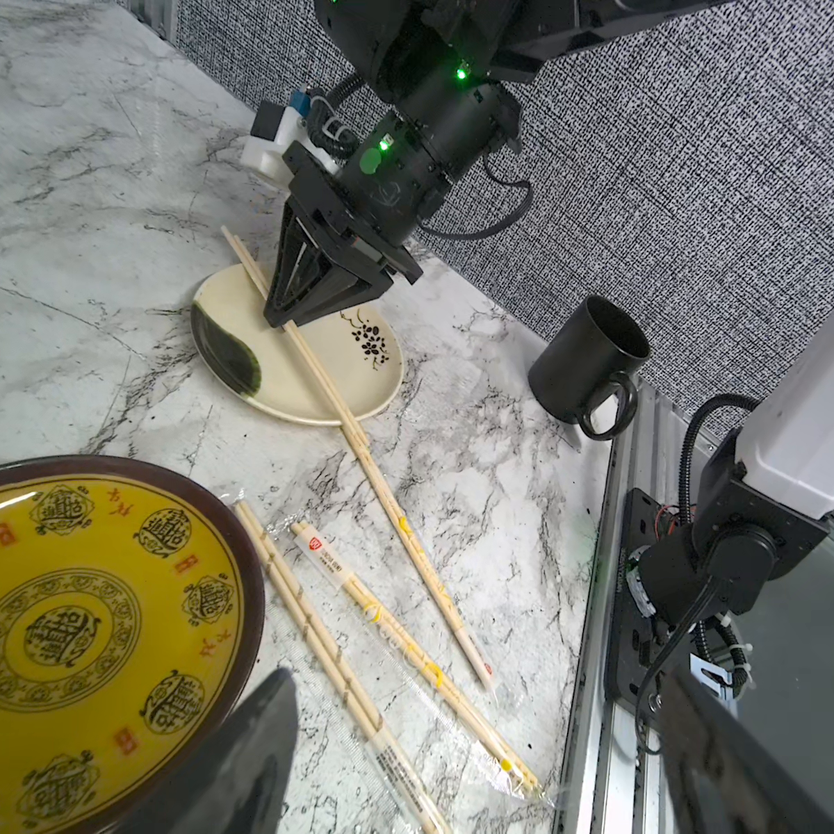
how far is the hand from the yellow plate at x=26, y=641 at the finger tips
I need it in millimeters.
202 mm away.
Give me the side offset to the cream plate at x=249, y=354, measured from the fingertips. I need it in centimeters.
For the cream plate at x=249, y=354: 15.1 cm left.
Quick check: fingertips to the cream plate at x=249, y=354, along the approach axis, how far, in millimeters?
Around 241 mm to go.
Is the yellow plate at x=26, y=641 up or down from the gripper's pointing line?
Shift down.
